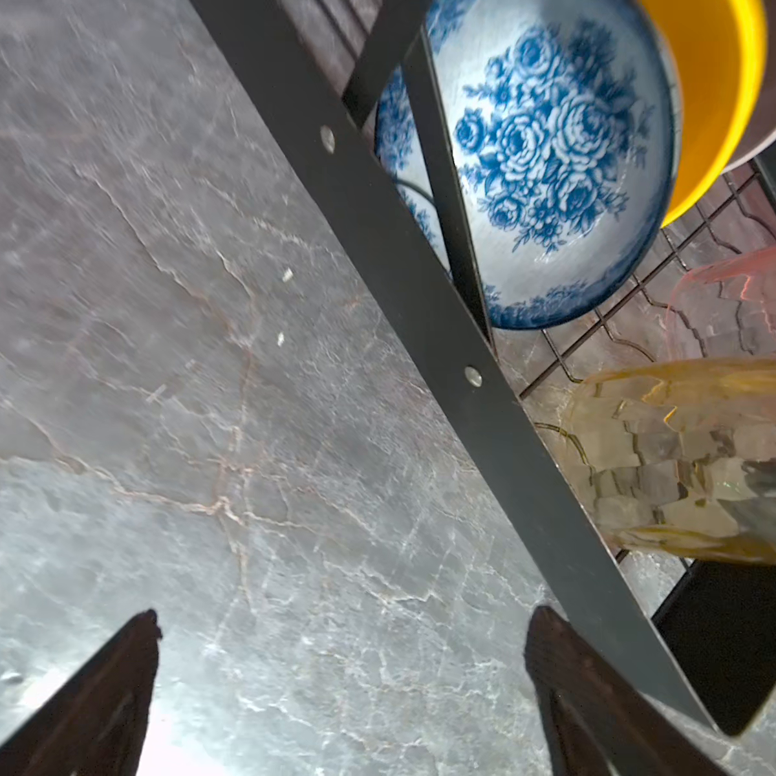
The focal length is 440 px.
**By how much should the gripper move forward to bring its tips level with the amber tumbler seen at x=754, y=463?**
54 millimeters.

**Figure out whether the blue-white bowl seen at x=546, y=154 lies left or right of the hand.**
Right.

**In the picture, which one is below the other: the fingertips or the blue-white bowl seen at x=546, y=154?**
The fingertips.

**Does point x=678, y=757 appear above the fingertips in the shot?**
No.

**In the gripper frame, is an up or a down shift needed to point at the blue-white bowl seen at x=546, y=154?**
Up.

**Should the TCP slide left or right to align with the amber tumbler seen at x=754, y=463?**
Right.

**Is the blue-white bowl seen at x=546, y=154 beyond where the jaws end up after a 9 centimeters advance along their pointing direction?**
Yes.

